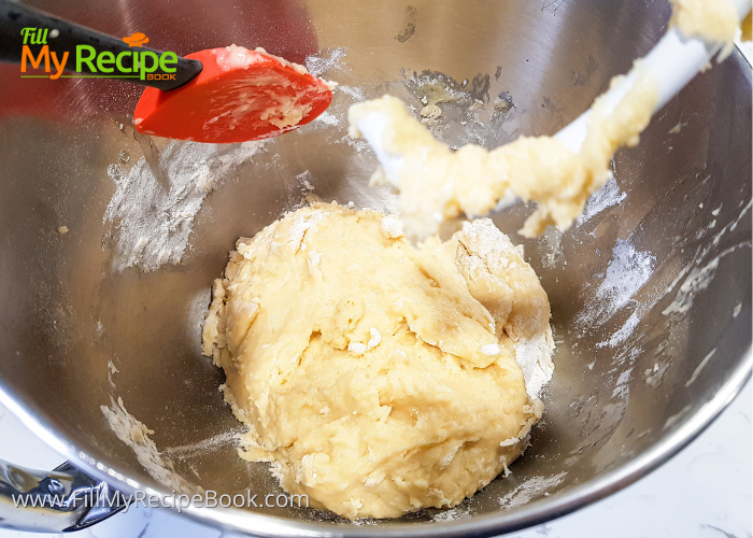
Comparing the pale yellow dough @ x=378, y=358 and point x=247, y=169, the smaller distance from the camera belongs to the pale yellow dough @ x=378, y=358.
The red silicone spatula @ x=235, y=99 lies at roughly 25 centimeters from the camera.
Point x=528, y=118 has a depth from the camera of 29 centimeters.
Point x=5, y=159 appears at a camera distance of 21 centimeters.
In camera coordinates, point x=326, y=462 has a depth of 23 centimeters.
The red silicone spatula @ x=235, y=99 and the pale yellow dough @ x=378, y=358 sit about 11 centimeters from each other.
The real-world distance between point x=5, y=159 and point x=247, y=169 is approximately 11 centimeters.
